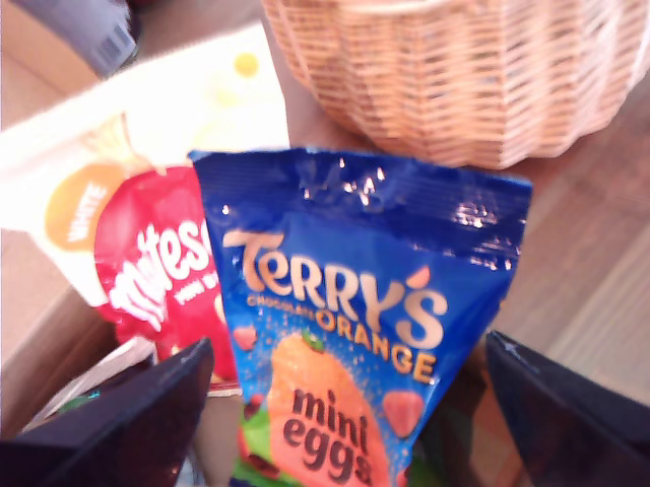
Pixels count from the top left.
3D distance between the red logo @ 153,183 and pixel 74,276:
0.069m.
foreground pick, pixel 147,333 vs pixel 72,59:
Pixel 72,59.
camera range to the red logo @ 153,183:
0.193m.
